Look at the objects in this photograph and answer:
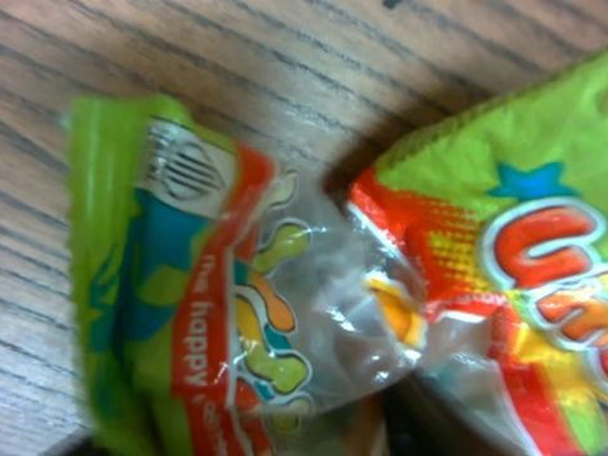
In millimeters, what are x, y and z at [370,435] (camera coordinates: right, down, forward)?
(12, 36, 73)

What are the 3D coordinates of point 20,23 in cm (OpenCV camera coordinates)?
(-5.5, -4.0, 7.7)

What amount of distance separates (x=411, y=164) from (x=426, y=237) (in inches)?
0.63

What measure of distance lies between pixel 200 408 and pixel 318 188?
5.0 cm

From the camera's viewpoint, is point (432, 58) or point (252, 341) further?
point (432, 58)

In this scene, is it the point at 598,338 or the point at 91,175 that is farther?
the point at 598,338

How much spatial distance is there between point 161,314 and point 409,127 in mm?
70

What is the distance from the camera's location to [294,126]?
93 mm

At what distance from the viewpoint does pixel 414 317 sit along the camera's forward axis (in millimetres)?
88

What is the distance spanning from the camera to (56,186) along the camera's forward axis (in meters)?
0.084

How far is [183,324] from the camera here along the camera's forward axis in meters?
0.071

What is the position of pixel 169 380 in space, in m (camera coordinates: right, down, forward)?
(-0.023, 0.026, 0.070)

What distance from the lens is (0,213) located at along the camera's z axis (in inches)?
3.24

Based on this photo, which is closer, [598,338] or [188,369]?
[188,369]

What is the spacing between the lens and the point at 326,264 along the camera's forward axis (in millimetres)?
82

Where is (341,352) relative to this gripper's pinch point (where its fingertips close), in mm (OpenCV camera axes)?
(12, -11, -17)

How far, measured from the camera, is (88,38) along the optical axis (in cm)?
8.0

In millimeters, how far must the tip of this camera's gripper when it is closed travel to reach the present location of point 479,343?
46

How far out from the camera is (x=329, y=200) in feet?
0.308

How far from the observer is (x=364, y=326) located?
81mm

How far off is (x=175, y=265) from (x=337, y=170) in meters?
0.044

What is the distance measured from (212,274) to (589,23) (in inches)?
4.37

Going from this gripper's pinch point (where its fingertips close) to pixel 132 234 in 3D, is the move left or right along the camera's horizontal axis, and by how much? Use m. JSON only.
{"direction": "left", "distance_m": 0.027}
